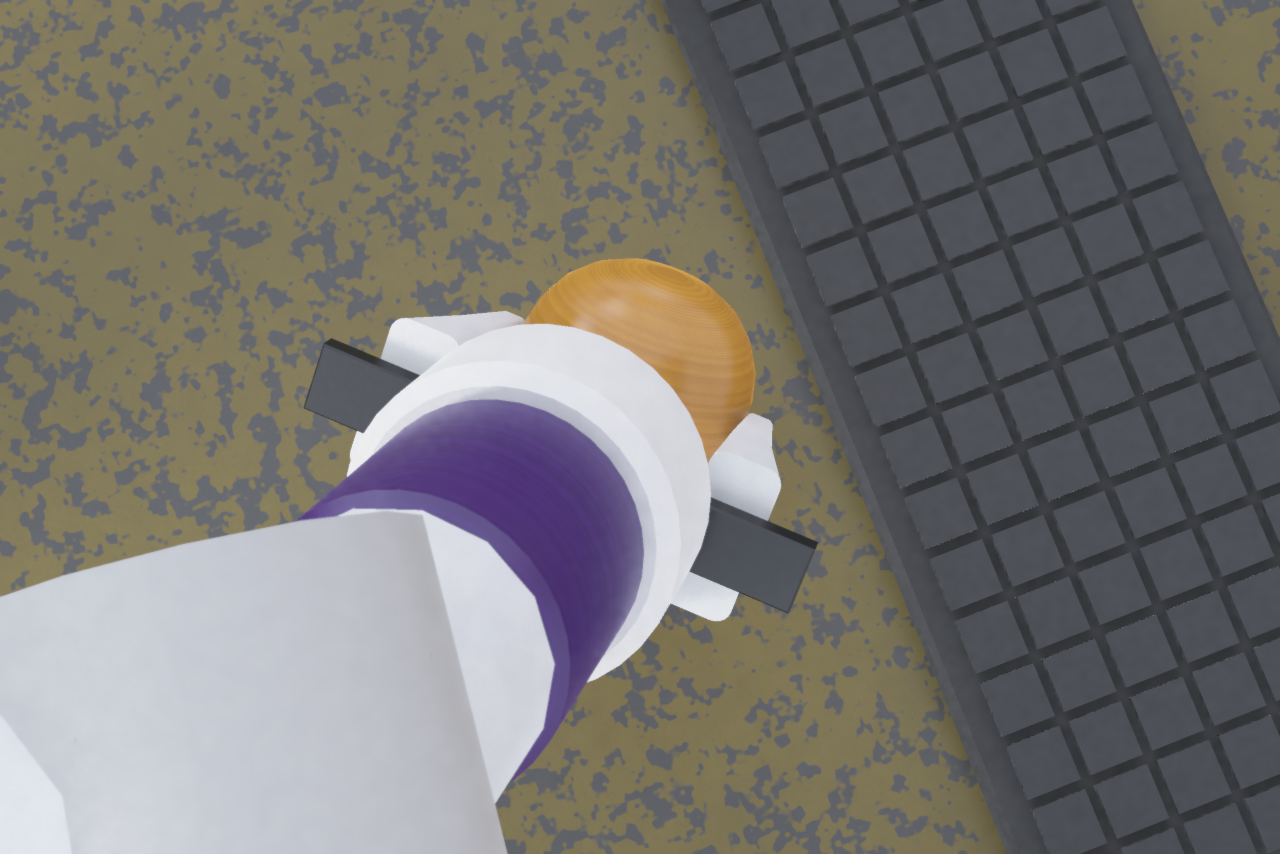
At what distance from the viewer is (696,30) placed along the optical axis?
64.5 cm

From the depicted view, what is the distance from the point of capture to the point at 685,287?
0.530 meters

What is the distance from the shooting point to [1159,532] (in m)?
0.624

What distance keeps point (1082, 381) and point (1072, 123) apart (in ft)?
0.252

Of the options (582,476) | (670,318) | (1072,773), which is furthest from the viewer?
(1072,773)

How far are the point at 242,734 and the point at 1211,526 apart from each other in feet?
1.319

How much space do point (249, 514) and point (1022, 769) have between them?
23.6 centimetres

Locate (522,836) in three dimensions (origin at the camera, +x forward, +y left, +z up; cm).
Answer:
(62.7, 3.4, -11.8)

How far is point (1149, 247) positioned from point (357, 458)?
0.287 metres

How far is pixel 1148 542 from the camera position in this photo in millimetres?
624

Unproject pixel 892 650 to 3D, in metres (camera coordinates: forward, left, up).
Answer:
(0.633, -0.074, -0.065)

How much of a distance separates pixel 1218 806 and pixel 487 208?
27.5 centimetres

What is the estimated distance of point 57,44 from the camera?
660 mm

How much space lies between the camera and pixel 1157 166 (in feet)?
2.085

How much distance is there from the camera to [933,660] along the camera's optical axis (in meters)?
0.621

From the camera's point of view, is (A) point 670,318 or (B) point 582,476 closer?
(B) point 582,476

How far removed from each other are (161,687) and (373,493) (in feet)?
0.318

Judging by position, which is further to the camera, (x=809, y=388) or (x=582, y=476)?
(x=809, y=388)

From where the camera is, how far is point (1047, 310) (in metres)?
0.630

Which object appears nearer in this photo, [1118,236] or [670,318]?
[670,318]

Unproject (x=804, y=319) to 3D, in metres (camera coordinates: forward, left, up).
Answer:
(0.633, -0.048, 0.031)

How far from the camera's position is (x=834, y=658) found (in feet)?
2.078

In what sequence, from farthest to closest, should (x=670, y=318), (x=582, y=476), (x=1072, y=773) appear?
1. (x=1072, y=773)
2. (x=670, y=318)
3. (x=582, y=476)
